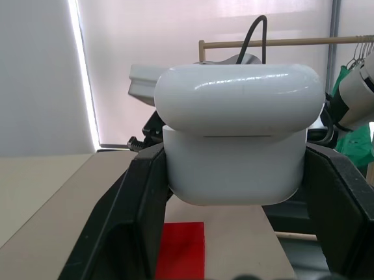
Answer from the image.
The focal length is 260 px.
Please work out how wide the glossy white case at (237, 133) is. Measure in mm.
48

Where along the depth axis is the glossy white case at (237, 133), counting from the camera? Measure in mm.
79

